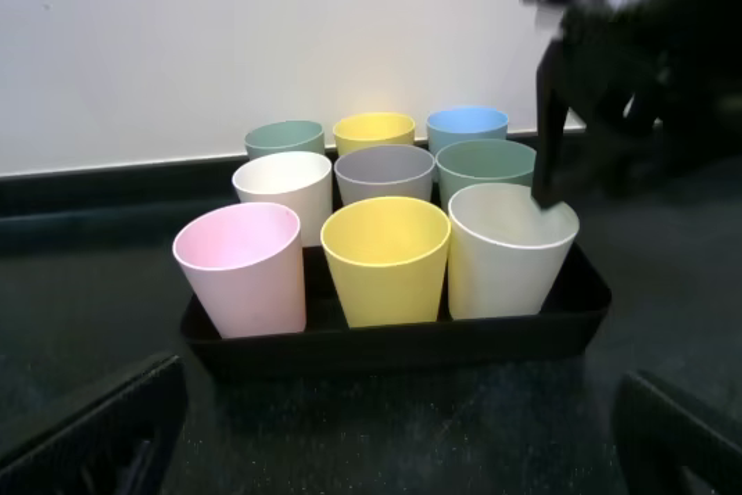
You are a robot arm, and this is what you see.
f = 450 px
Prompt: If this camera image were flipped horizontally twice, which side of the pink cup near 239,244 would the white cup near 511,257 be on: right or left?
[a] right
[b] left
Response: [a] right

Prompt: Pushing the pink cup near 239,244 from its right side in the image, would it travel toward the edge or the middle of the photo?
[a] the middle
[b] the edge
Response: [b] the edge

Prompt: Which way, right or left, would the yellow cup near 387,233 travel in the picture if someone kicked it straight at the white cup near 511,257?
[a] right
[b] left
Response: [a] right

